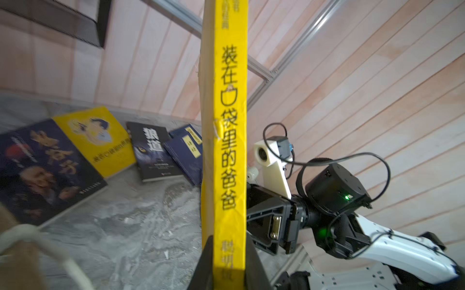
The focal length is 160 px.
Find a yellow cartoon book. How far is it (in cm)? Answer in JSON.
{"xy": [94, 130], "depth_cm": 46.9}
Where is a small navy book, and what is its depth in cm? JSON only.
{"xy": [184, 147], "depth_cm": 62.5}
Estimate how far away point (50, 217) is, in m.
0.32
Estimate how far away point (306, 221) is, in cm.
23.8
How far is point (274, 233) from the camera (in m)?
0.19
